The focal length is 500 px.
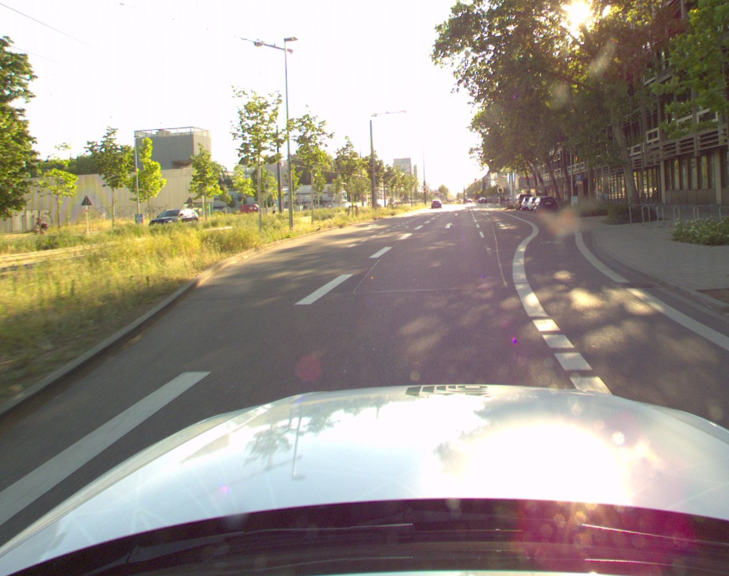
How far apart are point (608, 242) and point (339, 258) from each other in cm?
814

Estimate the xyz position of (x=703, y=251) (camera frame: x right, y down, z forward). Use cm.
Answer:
(787, -73, 1060)

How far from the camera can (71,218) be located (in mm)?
55681

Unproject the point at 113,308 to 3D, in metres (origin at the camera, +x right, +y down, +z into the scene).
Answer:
(-3.29, 0.21, 7.49)

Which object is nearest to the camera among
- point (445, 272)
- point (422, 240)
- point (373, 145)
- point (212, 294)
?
point (212, 294)

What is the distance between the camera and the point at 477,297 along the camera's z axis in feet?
25.6

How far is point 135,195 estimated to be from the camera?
55671 mm

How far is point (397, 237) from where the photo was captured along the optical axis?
2065 cm

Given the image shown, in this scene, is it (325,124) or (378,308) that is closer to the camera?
(378,308)

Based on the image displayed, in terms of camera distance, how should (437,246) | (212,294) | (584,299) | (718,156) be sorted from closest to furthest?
(584,299), (212,294), (437,246), (718,156)

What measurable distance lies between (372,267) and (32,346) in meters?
7.02

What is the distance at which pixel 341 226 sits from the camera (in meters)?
28.2

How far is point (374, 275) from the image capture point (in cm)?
1064

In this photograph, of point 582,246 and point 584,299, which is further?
point 582,246

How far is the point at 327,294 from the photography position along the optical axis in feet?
28.7

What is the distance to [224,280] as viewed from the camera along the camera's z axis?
11184 millimetres

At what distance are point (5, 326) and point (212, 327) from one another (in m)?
2.24

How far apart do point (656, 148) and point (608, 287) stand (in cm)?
2947

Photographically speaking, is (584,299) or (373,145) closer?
(584,299)

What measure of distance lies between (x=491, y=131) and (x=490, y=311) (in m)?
52.8

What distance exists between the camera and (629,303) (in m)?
6.77

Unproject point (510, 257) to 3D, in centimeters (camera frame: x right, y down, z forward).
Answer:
(381, -73, 1252)

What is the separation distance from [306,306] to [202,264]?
5.68m
